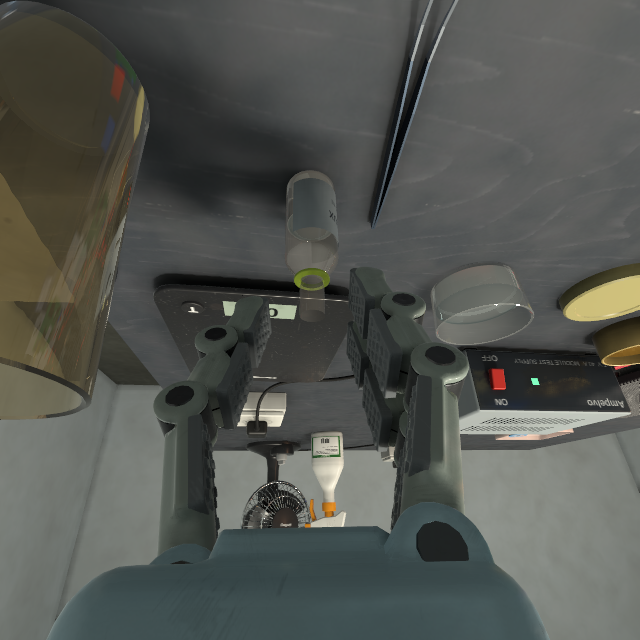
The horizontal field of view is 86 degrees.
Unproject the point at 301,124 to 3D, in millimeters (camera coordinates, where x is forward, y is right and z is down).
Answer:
(169, -9, -96)

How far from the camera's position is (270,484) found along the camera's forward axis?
0.965 m

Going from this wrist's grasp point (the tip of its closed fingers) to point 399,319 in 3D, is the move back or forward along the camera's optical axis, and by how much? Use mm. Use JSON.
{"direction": "back", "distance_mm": 37}

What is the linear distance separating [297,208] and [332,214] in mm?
19

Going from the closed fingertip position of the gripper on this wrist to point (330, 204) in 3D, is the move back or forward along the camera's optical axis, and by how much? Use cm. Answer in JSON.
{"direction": "forward", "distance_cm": 3.8}

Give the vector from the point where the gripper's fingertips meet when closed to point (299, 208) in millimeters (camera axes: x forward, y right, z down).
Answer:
(31, -6, -59)

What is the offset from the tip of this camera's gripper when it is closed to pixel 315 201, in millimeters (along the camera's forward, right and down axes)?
(33, 2, -63)

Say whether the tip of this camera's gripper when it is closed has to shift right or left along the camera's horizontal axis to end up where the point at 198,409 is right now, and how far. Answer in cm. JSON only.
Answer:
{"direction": "left", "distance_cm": 2.9}

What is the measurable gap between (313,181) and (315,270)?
0.055m

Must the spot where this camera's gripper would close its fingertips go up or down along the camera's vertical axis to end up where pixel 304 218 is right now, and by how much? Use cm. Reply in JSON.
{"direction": "up", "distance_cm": 5.3}

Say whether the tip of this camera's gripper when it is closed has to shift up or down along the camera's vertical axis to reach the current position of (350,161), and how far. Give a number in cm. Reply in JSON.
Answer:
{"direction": "up", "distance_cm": 8.8}

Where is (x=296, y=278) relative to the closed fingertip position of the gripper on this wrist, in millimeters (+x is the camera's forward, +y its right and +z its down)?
(24, -7, -22)

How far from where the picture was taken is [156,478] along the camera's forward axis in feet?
8.549

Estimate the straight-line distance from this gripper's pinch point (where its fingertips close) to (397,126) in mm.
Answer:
103

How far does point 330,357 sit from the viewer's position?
0.392 metres

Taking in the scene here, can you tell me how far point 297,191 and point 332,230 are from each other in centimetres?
3.1

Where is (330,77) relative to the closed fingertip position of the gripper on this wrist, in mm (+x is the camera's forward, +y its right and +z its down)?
(5, 9, -108)

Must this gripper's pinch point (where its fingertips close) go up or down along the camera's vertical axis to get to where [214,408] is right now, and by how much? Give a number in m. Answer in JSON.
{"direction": "down", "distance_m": 0.026}

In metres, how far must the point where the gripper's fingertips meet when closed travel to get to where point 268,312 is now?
0.018

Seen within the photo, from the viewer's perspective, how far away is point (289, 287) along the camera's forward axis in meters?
0.296
